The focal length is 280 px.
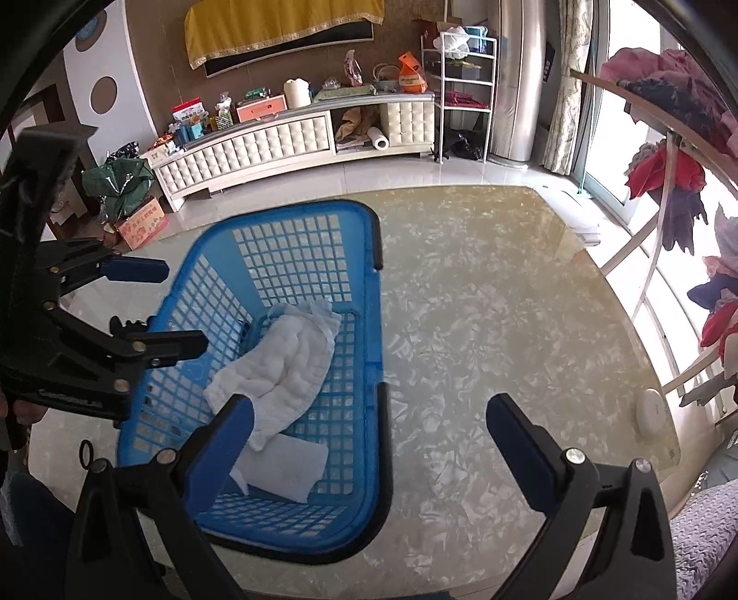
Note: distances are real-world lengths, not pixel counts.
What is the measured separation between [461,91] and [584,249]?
1427 millimetres

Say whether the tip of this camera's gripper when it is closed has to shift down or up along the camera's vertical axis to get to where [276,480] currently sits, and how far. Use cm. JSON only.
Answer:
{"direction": "down", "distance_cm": 10.1}

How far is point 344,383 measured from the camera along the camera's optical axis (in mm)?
267

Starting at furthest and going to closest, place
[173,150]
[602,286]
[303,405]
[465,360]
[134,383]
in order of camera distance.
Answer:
[173,150] → [602,286] → [465,360] → [303,405] → [134,383]

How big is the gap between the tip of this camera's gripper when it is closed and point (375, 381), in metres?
0.008

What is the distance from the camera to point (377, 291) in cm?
17.1

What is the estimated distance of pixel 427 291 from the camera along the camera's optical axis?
33.2cm

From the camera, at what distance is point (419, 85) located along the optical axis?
1080 millimetres

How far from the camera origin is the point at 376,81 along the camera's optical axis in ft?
3.716

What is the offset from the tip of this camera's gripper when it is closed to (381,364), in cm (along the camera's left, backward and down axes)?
(-0.4, -1.5, -1.1)

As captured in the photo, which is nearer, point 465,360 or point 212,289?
point 212,289

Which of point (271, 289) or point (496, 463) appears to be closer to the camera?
point (496, 463)

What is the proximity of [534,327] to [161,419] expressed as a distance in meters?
0.376

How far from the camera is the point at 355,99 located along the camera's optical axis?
113.0 cm

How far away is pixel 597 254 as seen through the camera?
22.13 inches

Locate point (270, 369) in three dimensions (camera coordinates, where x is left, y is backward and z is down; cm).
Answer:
(9.6, -25.2, 5.2)

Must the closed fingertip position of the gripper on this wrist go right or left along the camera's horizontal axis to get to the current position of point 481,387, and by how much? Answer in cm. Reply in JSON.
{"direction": "right", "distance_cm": 10.7}

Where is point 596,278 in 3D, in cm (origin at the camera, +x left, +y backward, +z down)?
(-34.2, -32.5, -5.5)

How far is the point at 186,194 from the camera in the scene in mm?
1348

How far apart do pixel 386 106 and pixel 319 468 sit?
5.281 feet

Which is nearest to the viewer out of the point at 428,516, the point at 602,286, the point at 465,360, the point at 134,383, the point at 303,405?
the point at 134,383

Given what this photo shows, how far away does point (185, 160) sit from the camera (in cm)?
117.3

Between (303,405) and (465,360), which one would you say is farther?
(465,360)

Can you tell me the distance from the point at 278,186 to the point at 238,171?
279 millimetres

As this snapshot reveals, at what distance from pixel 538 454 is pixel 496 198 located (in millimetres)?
495

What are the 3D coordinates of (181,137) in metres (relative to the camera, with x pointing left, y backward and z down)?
(1.068, -1.072, -0.994)

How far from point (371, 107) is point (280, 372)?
5.716ft
